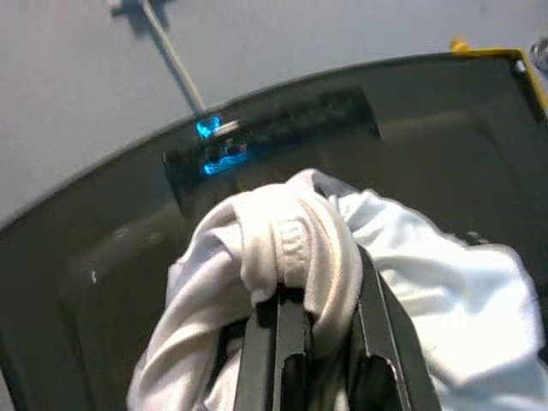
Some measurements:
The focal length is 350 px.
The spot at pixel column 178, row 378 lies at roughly 3.9in from the camera.
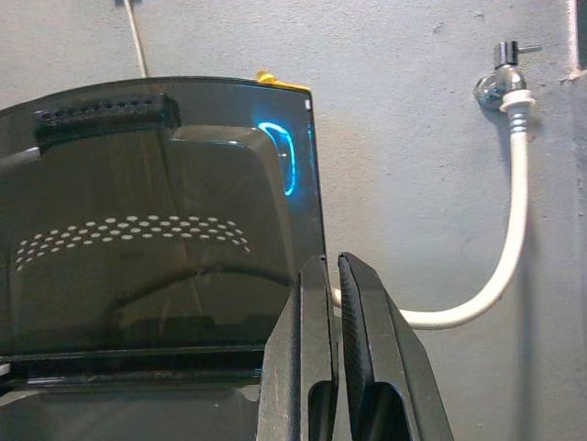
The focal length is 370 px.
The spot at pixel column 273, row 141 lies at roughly 14.7in from the camera.
